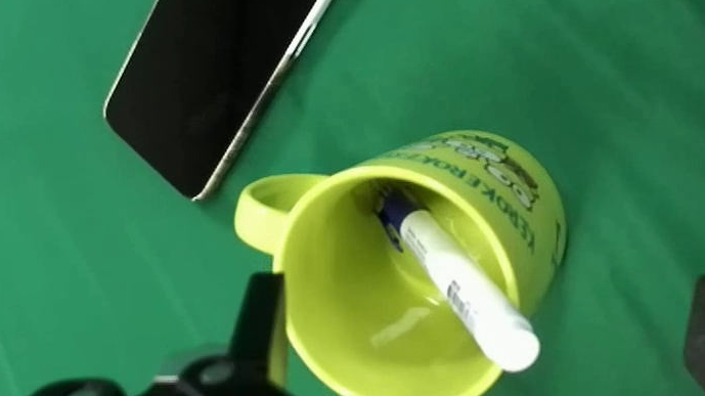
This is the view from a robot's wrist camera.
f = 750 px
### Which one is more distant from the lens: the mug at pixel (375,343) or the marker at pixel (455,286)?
The mug is the farther one.

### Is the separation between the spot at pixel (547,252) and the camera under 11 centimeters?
nope

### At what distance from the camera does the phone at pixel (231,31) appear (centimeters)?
That's 34.7 centimeters.

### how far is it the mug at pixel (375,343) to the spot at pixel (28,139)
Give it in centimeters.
25.6 centimeters or so.

